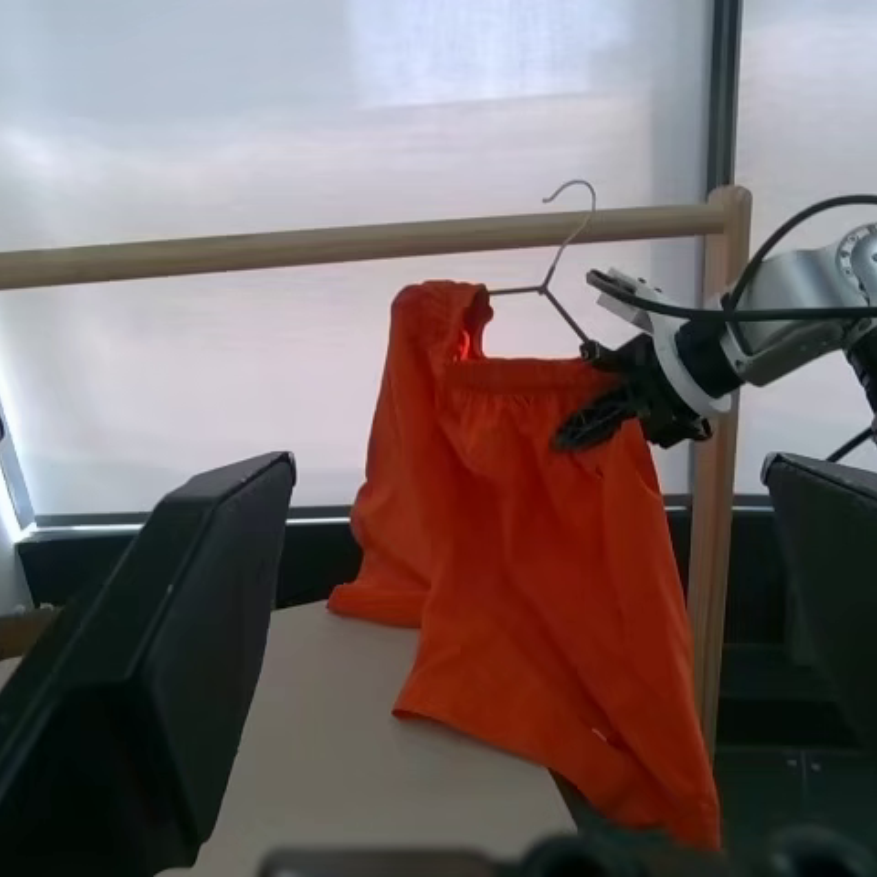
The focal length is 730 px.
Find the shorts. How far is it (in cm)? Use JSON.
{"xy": [525, 547], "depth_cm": 54.0}
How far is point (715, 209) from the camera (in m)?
0.600
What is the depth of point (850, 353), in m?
0.395
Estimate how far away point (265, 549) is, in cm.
9.6
